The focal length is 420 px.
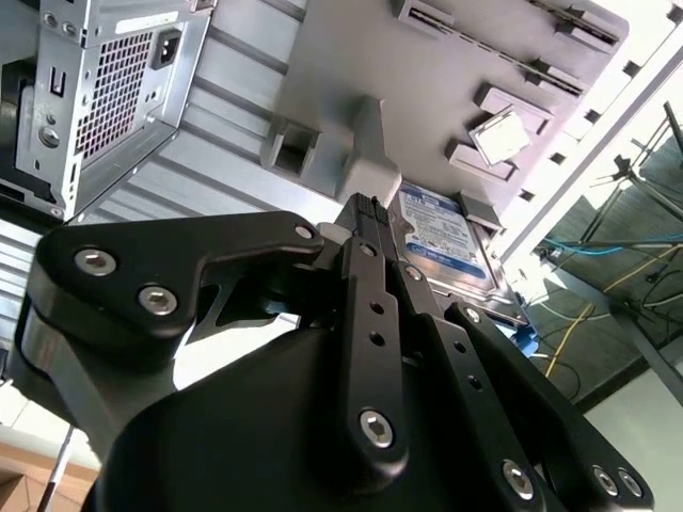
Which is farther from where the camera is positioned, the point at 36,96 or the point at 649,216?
the point at 649,216

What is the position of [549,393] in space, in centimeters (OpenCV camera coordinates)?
(5.0, 3.3, 10.0)

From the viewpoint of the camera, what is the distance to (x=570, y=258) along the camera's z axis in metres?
1.359

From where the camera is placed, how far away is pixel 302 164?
1.072 feet

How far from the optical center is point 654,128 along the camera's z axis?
114.5 centimetres

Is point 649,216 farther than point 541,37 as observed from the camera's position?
Yes

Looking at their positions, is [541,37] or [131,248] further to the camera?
[541,37]

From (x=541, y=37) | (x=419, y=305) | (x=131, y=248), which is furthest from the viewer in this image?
(x=541, y=37)

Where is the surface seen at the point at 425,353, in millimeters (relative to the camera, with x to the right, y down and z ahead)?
(20, 23, 98)

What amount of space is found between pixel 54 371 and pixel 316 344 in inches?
1.89

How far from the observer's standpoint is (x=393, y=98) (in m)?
0.329

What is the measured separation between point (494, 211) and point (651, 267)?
1.328 metres

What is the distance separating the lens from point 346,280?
10.4 cm

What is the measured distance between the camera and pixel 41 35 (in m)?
0.162

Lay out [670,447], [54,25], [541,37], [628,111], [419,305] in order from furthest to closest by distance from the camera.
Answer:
[670,447], [628,111], [541,37], [54,25], [419,305]

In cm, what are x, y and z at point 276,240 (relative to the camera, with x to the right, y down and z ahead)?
(-1.6, -0.3, 10.4)

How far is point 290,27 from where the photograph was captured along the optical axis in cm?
31.1

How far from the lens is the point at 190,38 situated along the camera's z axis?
0.993 feet

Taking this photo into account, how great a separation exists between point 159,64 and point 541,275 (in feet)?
4.527

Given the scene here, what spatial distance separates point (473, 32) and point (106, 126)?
254mm

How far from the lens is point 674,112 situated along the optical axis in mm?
990

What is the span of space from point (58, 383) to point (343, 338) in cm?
5.2

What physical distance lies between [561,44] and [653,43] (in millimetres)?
72
